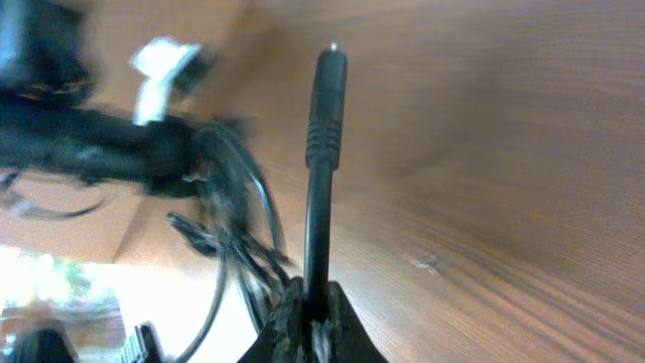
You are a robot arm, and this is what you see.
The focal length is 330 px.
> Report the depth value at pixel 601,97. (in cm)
22.8 centimetres
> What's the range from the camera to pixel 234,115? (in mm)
656 millimetres
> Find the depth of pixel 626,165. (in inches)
8.0 inches
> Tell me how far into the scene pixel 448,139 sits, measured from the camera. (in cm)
29.8 centimetres
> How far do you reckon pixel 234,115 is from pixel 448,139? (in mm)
469 millimetres
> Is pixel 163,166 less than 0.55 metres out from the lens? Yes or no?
Yes
